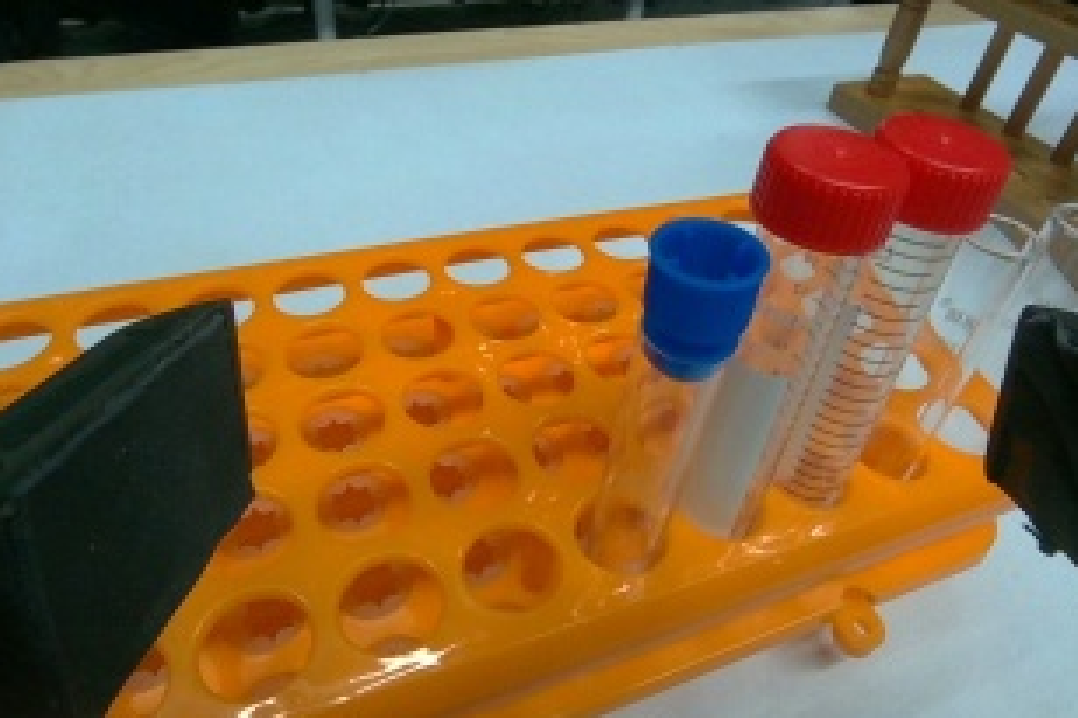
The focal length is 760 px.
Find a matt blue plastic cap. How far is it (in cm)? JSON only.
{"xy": [708, 257], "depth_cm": 10.5}
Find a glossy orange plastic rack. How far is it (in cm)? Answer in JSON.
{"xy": [404, 597], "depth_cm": 13.9}
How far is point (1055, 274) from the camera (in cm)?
15.0
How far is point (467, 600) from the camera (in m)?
0.134
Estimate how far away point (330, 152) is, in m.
0.344
